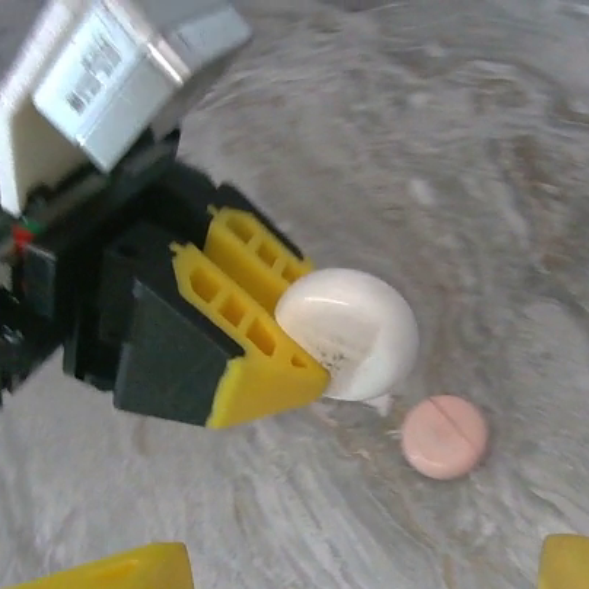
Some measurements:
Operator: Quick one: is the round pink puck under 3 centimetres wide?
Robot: No.
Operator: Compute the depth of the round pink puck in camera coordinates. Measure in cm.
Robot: Around 32.5 centimetres.
